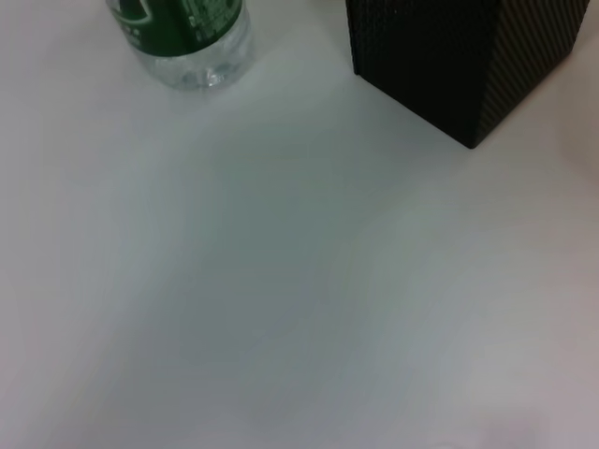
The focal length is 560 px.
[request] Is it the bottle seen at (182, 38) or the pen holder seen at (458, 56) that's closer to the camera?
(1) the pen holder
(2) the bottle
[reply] (1) the pen holder
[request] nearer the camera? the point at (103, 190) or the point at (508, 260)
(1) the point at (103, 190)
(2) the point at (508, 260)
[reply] (2) the point at (508, 260)
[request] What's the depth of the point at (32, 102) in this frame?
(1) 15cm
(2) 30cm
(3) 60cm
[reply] (2) 30cm
